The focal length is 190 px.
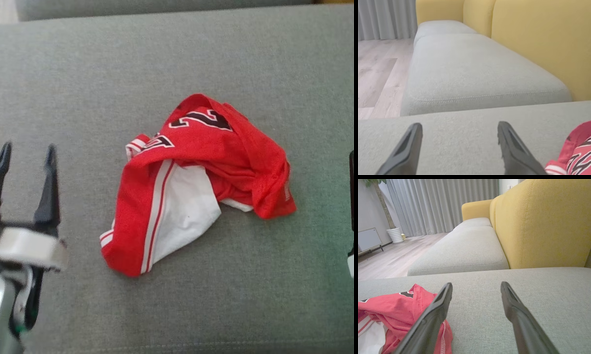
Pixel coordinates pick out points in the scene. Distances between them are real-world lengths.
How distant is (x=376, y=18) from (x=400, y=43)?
77.3 centimetres

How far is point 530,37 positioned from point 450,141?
0.841 meters

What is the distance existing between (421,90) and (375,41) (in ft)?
10.649

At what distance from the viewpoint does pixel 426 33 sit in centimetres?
161.3

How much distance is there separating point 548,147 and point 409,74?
60.7 cm

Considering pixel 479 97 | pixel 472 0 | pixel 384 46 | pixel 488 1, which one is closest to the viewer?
pixel 479 97

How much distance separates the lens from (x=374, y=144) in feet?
0.990

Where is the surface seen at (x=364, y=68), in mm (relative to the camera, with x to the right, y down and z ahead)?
(-1127, -194, 1903)

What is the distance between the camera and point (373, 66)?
1985 mm

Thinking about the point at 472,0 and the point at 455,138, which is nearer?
the point at 455,138

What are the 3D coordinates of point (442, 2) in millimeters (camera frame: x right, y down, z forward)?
(-432, -1118, 2656)

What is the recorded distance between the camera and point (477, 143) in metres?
0.302

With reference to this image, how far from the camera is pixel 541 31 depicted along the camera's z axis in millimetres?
919

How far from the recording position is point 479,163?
261 millimetres

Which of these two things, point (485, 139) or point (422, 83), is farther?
point (422, 83)

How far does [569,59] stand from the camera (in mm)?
740

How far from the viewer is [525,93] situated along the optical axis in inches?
24.09

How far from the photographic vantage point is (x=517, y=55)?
96.5 cm

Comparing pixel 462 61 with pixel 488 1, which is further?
pixel 488 1

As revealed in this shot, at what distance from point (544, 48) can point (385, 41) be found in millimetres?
3048

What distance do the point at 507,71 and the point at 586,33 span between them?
10.79 inches

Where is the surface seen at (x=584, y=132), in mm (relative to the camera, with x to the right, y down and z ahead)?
(149, 61, 265)

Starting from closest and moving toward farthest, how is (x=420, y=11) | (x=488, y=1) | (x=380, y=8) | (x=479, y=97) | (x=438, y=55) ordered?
(x=479, y=97) → (x=438, y=55) → (x=488, y=1) → (x=420, y=11) → (x=380, y=8)
